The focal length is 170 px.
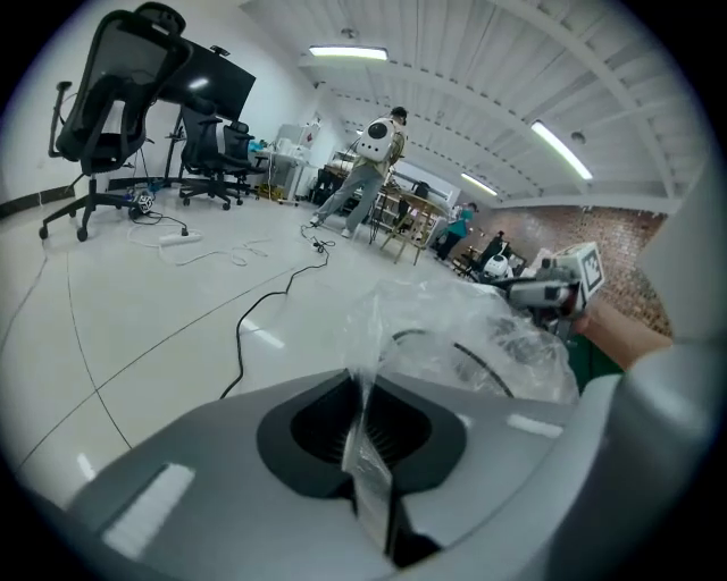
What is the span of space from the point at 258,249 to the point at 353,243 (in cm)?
116.0

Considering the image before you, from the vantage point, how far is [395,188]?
71.21 inches

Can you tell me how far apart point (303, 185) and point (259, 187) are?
188.5 centimetres

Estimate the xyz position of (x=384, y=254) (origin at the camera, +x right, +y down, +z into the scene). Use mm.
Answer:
(283, -397, 1964)

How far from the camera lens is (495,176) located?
3.518 metres

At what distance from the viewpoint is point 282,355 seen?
0.396 metres

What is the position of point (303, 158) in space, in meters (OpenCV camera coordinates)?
(-0.893, -2.078, 2.271)

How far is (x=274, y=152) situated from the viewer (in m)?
2.104

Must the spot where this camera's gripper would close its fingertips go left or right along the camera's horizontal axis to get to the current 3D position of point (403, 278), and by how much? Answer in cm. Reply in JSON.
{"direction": "right", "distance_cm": 36.6}

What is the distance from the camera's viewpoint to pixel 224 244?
0.730 meters

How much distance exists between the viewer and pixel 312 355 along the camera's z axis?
0.437 metres

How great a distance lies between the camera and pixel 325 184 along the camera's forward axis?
162.26 inches

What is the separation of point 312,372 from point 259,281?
421mm

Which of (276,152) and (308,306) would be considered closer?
(308,306)

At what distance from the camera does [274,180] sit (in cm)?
282.1

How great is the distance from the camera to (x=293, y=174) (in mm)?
2532

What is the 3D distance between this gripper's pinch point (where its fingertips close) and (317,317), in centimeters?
49.9

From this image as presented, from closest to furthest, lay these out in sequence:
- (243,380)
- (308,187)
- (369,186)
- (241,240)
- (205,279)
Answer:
(243,380) → (205,279) → (241,240) → (369,186) → (308,187)

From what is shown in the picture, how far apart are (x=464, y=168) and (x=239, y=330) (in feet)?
20.702

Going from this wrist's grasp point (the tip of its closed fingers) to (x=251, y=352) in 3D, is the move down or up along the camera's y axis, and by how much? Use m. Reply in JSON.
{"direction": "down", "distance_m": 0.102}

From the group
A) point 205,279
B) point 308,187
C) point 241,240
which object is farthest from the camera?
point 308,187

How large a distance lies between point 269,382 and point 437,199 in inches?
80.84

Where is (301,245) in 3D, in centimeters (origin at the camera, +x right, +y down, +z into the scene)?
(-40.7, -30.0, 114.1)

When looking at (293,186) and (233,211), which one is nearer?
(233,211)

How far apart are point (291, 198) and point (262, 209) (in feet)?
3.872

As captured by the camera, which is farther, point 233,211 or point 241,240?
point 233,211

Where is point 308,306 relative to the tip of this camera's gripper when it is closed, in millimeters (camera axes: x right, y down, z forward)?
(-197, 14, 501)
